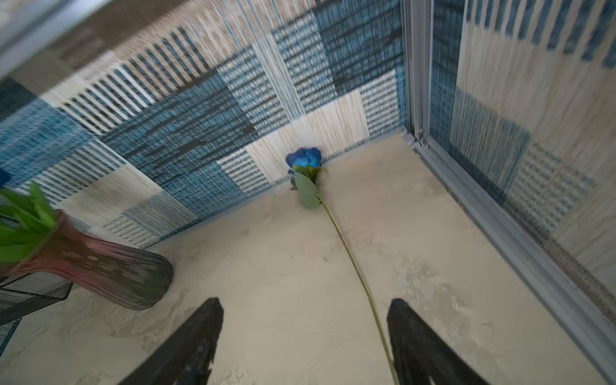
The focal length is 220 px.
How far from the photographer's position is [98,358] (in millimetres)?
424

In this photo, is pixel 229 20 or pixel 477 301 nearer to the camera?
pixel 477 301

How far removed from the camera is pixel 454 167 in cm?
39.6

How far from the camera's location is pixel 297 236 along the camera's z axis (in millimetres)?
403

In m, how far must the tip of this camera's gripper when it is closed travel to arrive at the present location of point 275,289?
0.290

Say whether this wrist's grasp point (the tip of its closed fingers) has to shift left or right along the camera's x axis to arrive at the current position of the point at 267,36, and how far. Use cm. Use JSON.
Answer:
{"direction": "left", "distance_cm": 5.6}

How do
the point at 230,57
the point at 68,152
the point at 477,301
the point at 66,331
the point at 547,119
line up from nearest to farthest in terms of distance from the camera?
1. the point at 547,119
2. the point at 477,301
3. the point at 230,57
4. the point at 68,152
5. the point at 66,331

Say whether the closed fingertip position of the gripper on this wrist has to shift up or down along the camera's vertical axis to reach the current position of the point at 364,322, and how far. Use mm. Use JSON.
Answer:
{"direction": "down", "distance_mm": 114}

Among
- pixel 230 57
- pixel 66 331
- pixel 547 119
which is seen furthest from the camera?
pixel 66 331

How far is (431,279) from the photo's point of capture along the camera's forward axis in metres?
0.285

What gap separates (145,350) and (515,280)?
579mm

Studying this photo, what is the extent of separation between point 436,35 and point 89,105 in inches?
21.89

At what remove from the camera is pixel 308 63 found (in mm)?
369

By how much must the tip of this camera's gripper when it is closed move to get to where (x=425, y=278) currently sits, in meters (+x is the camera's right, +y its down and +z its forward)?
(0.162, 0.059, 0.193)

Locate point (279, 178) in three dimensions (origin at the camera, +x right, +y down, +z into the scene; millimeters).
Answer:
(-61, -27, 525)

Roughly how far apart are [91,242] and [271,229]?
0.301 metres

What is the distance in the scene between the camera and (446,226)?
31.4 centimetres

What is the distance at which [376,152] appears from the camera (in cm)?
44.6

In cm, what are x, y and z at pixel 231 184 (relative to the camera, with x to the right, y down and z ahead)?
(-17.3, -1.2, 51.3)

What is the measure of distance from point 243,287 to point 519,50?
18.55 inches

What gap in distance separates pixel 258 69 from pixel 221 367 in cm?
44.1

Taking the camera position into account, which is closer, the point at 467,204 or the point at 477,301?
the point at 477,301

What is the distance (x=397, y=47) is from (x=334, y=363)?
0.464m

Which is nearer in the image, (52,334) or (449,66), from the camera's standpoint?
(449,66)

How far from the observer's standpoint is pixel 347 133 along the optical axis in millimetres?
471

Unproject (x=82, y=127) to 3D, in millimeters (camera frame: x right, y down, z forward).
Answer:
(-380, -101, 371)

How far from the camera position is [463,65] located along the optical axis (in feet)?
0.980
